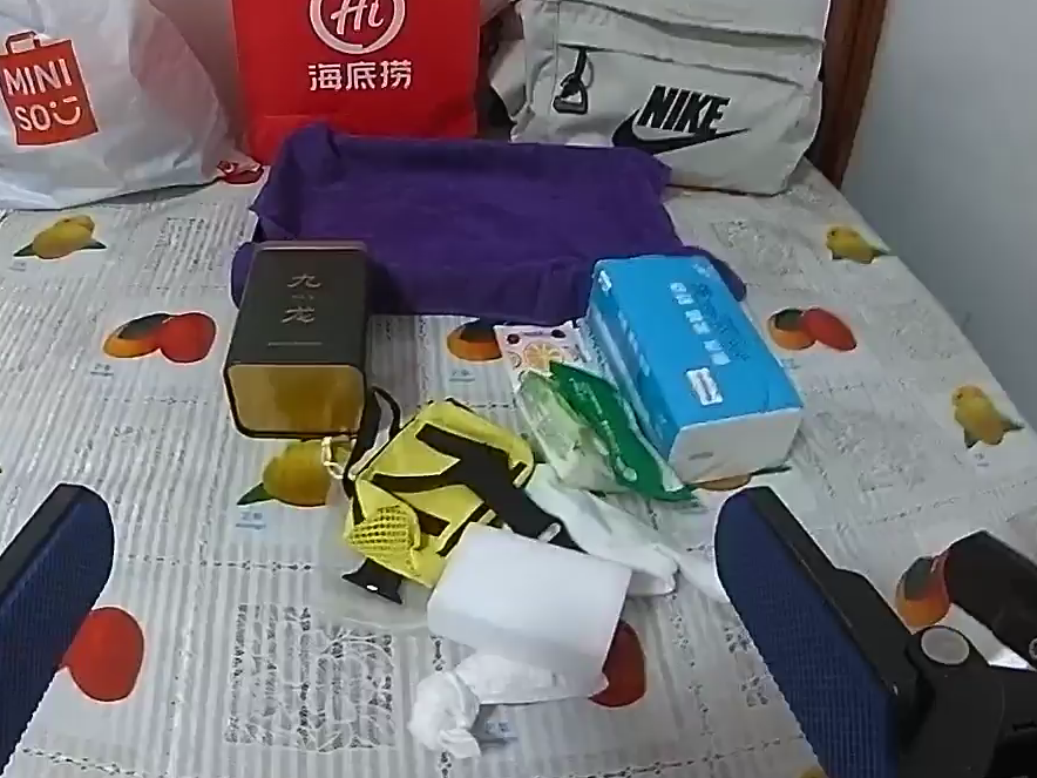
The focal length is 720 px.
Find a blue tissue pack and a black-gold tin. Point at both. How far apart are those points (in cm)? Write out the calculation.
Blue tissue pack: at (686, 345), depth ~ 41.0 cm
Black-gold tin: at (299, 339), depth ~ 40.5 cm
Gap across the image ~ 22.8 cm
Depth gap = 41.0 - 40.5 = 0.5 cm
Straight-line distance = sqrt(gap across the image**2 + depth gap**2) = sqrt(22.8**2 + 0.5**2) = 22.8 cm
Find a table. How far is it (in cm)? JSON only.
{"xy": [147, 410], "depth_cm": 44.0}
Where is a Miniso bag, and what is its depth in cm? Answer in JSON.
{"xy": [65, 34], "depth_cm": 50.9}
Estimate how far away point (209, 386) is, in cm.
45.9
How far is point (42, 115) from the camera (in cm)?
55.0
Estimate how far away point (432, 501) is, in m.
0.36
